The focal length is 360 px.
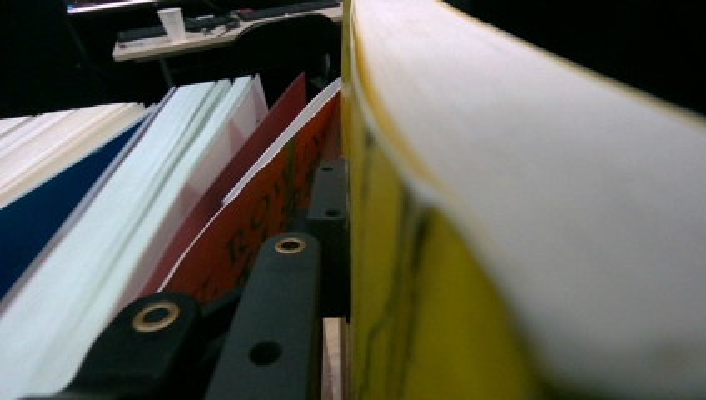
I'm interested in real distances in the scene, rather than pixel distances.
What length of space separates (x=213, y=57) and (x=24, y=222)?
1.60 m

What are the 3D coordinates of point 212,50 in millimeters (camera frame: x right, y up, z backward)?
(-578, 614, -1477)

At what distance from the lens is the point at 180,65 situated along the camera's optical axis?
1.52 m

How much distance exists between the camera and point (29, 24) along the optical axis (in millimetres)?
1146

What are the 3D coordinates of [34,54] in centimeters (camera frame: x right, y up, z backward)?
(-106.0, 48.6, -119.4)

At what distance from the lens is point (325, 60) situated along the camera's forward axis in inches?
68.53

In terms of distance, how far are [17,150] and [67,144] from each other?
0.054 ft

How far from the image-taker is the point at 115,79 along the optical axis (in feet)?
4.33

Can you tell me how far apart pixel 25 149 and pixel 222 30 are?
1434 millimetres

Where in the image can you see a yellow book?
[500,207]

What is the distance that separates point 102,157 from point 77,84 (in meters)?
1.48

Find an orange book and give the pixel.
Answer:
(275, 200)

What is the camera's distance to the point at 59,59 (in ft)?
3.95

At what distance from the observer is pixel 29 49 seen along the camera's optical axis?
1185 mm

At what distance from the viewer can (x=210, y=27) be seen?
54.77 inches

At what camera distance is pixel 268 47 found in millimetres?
1395
